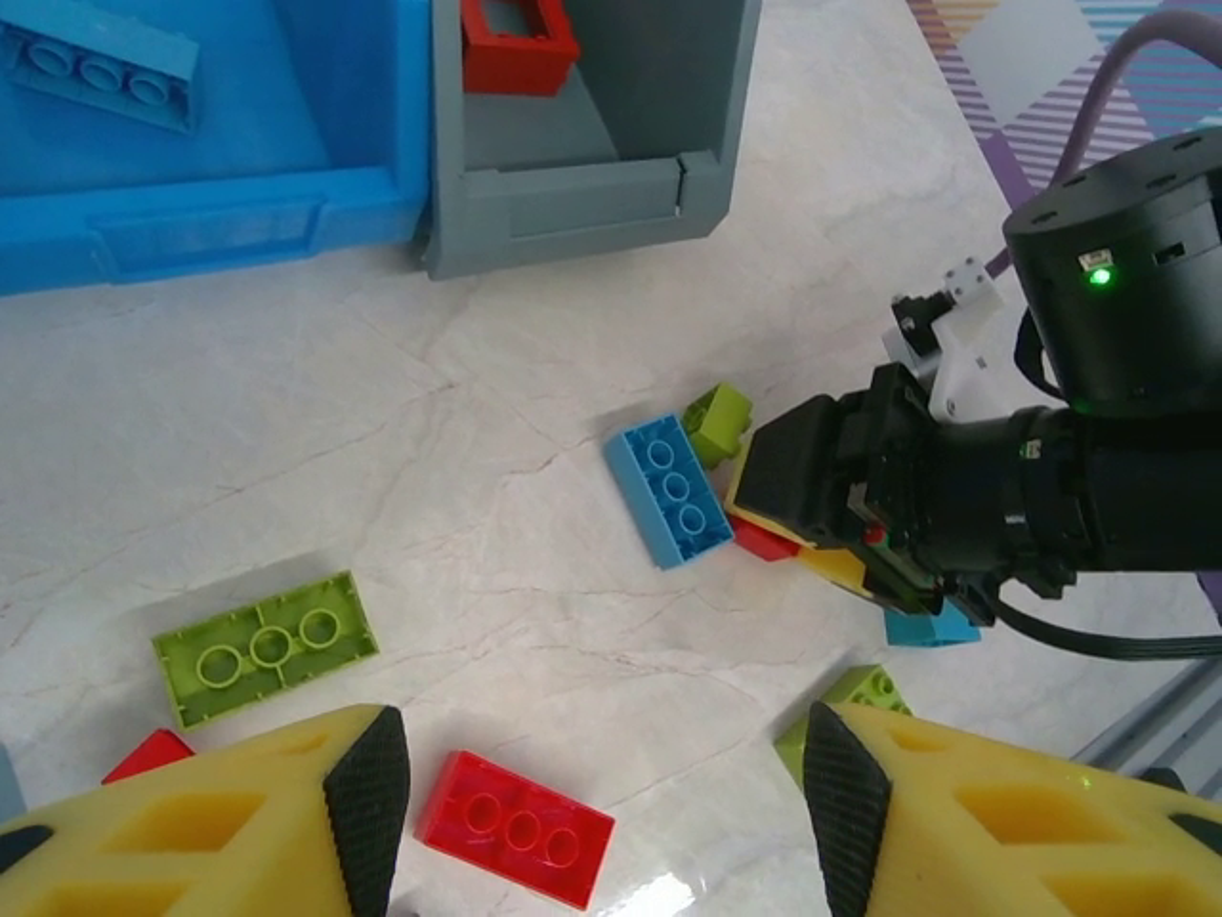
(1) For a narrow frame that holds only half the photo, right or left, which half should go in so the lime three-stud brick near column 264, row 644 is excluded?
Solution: Right.
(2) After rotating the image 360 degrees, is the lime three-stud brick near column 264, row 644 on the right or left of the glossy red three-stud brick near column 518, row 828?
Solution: Left.
